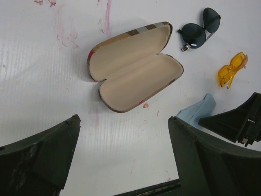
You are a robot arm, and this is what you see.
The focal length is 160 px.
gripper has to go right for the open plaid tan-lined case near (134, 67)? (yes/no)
yes
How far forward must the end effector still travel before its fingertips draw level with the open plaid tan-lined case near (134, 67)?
14.0 cm
